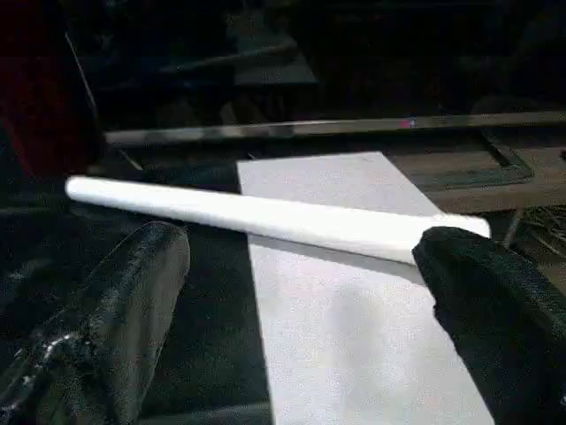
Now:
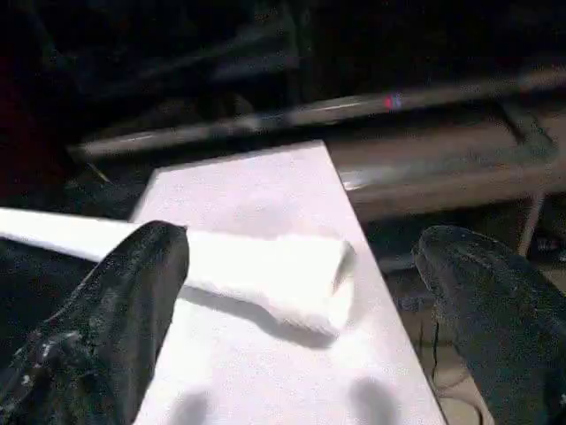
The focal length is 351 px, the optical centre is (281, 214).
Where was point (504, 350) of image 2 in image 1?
on the gripper
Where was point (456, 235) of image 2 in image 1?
on the gripper
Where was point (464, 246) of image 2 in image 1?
on the gripper
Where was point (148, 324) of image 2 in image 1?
on the gripper
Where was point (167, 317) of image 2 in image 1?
on the gripper
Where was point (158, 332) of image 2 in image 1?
on the gripper
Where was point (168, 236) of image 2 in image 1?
on the gripper
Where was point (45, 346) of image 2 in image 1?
on the gripper
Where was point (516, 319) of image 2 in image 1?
on the gripper
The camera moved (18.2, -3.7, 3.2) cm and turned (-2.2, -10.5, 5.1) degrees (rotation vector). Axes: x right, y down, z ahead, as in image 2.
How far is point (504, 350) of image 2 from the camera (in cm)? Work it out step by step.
Match in image 1: it moves with the camera, so can't triangulate
Depth ~ 6.7 cm
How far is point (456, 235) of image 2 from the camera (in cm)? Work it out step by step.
Match in image 1: it moves with the camera, so can't triangulate
Depth ~ 8.4 cm
